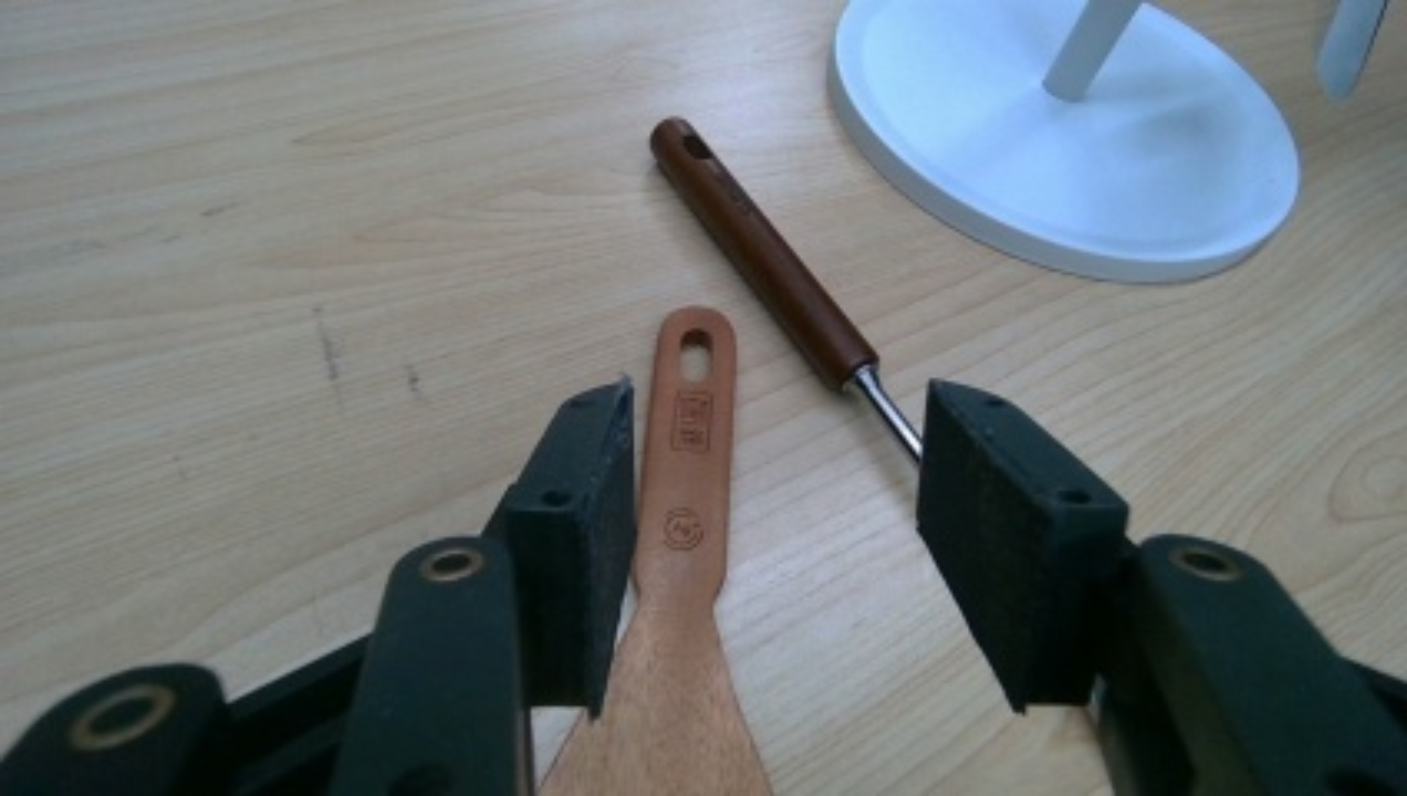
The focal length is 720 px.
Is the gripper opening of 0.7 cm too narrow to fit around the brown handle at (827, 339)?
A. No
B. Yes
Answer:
B
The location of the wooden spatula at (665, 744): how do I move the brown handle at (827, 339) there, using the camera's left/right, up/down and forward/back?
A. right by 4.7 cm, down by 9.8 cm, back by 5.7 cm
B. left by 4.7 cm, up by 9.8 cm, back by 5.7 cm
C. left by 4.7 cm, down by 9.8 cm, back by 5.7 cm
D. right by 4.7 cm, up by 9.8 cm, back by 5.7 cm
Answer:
C
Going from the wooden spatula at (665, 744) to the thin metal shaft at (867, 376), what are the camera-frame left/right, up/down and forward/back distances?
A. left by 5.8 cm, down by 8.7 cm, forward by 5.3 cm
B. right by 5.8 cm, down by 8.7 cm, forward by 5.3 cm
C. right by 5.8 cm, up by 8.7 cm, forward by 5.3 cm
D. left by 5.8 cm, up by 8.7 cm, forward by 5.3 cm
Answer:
C
